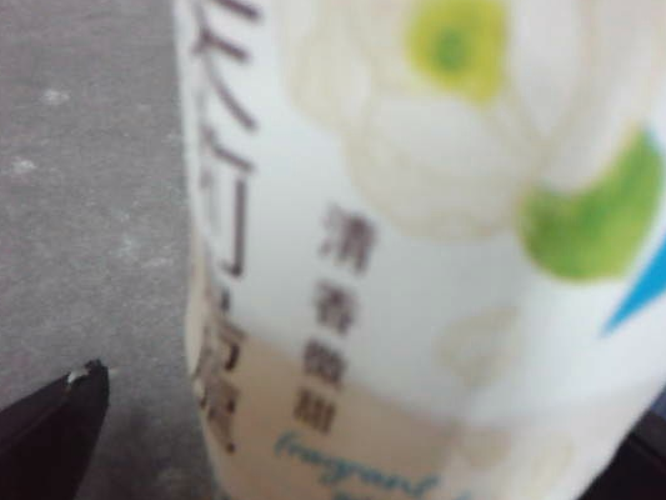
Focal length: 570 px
If you measured straight from point (255, 1) to point (129, 304) with a ruler, what would you get? [centimetres]
19.8
Is it point (225, 424) or point (129, 304) that's closer to the camera?
point (225, 424)
What is the distance between the camera and point (105, 113)? [centimetres]
34.0
Looking at this photo, is point (650, 299) farther from the camera than point (101, 228)?
Nope
What's the camera depth reading for point (255, 1)? [centimetres]
5.5
